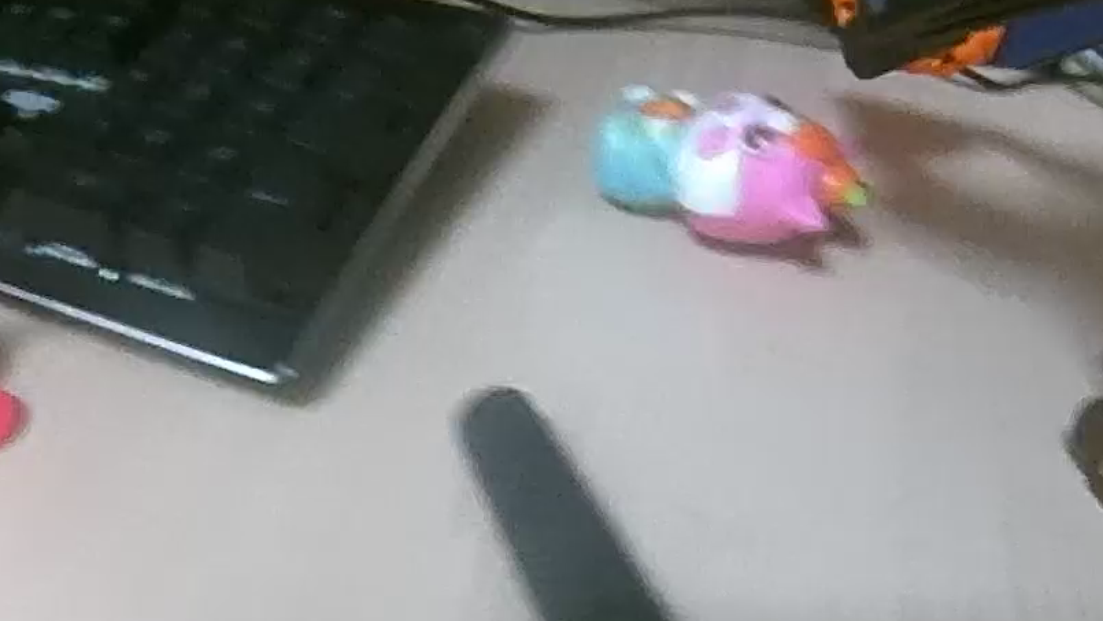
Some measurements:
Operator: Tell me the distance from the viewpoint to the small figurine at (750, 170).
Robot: 25.1 cm
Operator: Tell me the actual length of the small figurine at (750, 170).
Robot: 6.9 cm
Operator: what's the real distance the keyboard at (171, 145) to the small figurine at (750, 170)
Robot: 14.0 cm
